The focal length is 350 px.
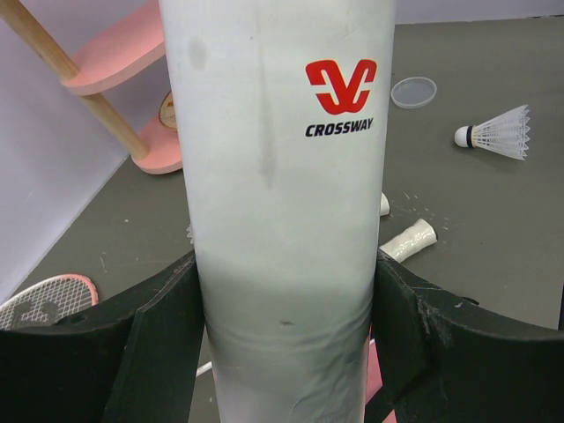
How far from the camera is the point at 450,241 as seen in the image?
1.261 ft

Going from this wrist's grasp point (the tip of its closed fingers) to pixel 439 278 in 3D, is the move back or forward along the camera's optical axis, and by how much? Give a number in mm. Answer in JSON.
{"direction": "forward", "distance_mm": 217}

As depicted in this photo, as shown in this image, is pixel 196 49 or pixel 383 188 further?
pixel 383 188

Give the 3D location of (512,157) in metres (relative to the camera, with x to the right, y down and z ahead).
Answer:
(0.267, -0.065, 0.403)

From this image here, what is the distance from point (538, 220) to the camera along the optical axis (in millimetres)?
368

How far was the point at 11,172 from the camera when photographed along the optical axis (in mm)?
553

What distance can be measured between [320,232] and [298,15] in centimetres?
5.1

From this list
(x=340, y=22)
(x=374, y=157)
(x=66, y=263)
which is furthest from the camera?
(x=66, y=263)

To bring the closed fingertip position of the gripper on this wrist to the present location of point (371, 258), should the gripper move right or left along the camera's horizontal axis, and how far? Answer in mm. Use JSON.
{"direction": "right", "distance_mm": 26}

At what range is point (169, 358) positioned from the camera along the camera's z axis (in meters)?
0.10

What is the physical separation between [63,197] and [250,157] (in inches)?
26.56

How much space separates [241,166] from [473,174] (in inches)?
16.47

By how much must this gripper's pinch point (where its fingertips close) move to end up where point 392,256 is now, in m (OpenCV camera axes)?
(0.115, 0.029, 0.227)

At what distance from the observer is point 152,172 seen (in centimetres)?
59.5

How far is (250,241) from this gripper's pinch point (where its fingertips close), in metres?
0.06

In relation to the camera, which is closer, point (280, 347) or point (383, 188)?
point (280, 347)

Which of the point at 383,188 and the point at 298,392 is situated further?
the point at 383,188

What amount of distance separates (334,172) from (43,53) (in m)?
0.53

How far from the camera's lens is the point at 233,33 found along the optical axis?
0.07m

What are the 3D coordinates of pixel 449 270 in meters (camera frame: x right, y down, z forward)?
(0.175, 0.062, 0.367)

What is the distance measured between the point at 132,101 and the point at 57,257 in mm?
337

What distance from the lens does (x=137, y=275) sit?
49.6 cm

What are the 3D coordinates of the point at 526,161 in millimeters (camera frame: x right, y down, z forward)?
(290, -61, 412)

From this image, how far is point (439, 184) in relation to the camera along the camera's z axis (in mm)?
430

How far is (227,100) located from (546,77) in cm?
57.0

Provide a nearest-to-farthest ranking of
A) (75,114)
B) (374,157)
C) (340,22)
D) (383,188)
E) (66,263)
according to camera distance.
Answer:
1. (340,22)
2. (374,157)
3. (383,188)
4. (66,263)
5. (75,114)

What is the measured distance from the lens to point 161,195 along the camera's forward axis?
0.58m
